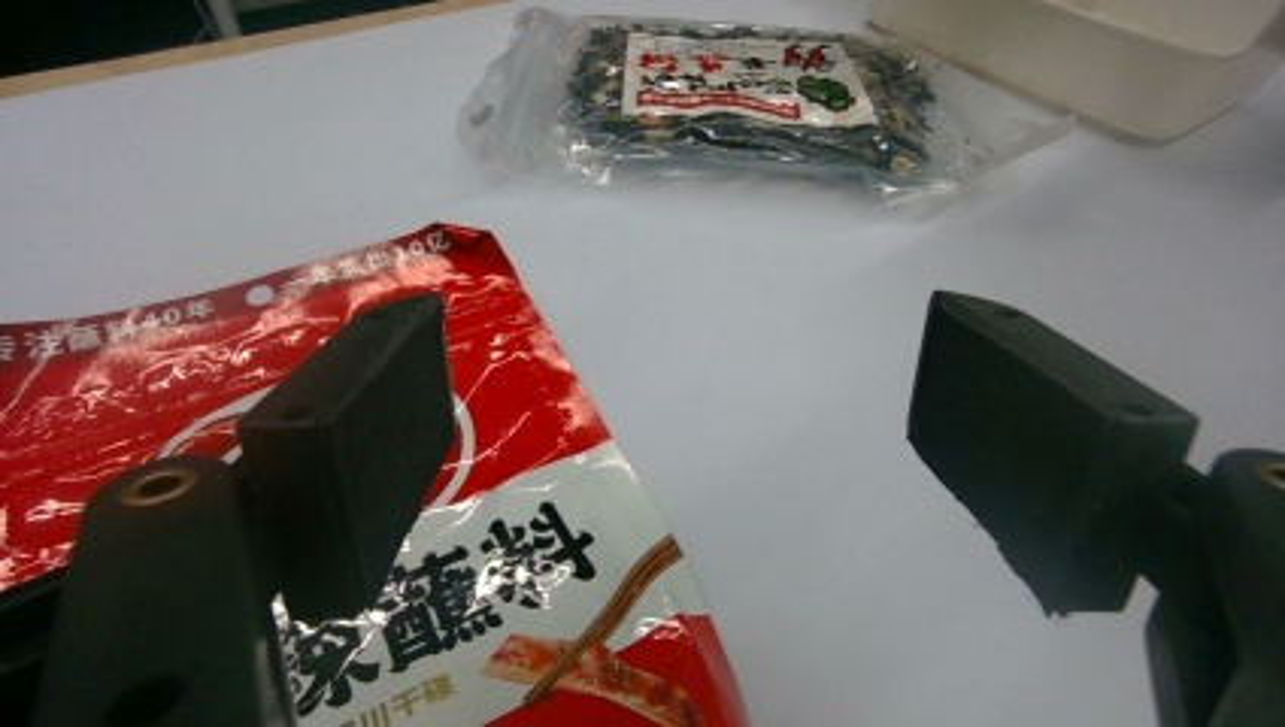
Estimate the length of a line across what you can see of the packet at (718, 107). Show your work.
Actual size ≈ 31.0 cm
Endpoints: (476, 90), (1065, 132)
Size in the image = sqrt((1065 - 476)^2 + (132 - 90)^2) = 590 px
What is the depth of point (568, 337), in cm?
23.1
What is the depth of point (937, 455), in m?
0.100
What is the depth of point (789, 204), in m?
0.298
